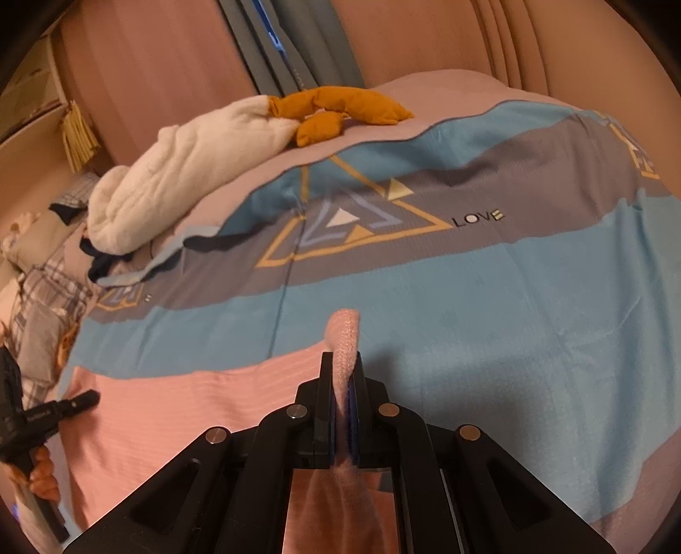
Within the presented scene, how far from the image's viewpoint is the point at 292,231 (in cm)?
34.1

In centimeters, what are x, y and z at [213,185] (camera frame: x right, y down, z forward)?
(-24.0, -20.3, 42.7)

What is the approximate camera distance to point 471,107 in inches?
14.86

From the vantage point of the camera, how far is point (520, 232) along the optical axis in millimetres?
213

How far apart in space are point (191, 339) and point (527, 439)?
1.097ft

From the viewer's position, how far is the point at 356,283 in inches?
9.67

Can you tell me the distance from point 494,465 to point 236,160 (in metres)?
0.533

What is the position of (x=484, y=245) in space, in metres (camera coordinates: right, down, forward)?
(0.137, -0.045, 0.220)

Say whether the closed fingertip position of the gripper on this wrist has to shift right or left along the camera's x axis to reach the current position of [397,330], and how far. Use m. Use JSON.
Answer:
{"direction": "right", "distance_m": 0.043}

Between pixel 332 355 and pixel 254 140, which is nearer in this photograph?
pixel 332 355

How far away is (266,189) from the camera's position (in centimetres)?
34.3

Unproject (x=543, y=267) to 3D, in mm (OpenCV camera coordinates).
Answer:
(177, -22, 178)

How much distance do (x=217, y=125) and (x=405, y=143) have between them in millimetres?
368

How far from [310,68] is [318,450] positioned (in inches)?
44.59

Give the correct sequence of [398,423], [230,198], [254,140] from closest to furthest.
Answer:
[398,423], [230,198], [254,140]

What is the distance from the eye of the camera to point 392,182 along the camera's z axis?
32.1cm

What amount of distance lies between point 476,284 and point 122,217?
1.949 ft

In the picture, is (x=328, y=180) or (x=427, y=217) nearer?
(x=427, y=217)

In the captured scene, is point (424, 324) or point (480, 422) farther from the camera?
point (424, 324)

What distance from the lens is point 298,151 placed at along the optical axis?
41.2 centimetres

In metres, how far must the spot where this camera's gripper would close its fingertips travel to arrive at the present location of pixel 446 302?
0.111

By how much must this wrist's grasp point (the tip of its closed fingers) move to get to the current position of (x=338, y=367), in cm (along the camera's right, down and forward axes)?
(-0.2, -0.7, -2.8)

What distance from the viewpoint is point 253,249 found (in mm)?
349

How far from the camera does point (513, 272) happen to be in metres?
0.188

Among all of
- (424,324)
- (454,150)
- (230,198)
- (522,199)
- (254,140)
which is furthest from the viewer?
(254,140)

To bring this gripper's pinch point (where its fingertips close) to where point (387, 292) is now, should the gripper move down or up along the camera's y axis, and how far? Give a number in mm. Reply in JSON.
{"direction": "up", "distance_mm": 37}

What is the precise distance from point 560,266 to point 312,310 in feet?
0.764
